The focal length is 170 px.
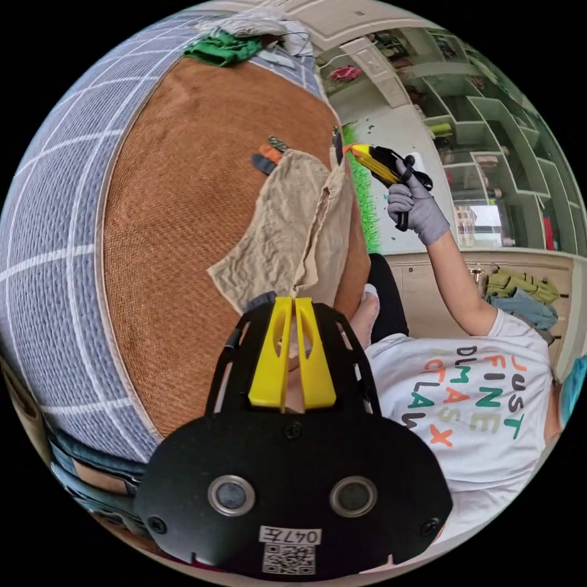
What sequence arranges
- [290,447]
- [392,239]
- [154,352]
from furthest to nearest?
[392,239], [154,352], [290,447]

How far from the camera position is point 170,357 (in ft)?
0.76

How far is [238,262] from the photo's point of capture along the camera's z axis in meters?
0.32

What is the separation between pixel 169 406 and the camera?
214 mm

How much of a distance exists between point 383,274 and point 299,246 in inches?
18.70

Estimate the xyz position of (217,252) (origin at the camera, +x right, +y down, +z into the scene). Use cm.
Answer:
(-14.2, -8.4, 29.3)

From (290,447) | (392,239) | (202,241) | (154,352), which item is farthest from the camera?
(392,239)

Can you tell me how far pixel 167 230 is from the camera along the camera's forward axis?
0.737 feet

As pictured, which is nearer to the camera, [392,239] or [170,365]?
[170,365]

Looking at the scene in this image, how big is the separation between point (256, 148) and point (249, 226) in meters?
0.23

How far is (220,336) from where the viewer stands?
0.976 ft

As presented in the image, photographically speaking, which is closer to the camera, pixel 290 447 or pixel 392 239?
pixel 290 447

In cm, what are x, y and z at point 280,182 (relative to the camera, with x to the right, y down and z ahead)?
(-3.5, -28.3, 36.7)

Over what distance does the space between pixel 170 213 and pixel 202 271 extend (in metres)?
0.12

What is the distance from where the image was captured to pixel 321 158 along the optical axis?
502mm

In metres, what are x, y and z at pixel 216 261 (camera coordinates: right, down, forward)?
(-0.143, -0.067, 0.292)

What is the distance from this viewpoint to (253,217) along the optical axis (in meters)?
0.34

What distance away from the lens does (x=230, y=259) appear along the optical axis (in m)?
0.31

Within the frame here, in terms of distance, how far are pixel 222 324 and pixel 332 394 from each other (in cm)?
28.3

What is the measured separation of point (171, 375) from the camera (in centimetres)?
22.8

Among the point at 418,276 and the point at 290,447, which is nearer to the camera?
the point at 290,447

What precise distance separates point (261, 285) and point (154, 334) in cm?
22.1

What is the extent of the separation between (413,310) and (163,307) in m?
2.30
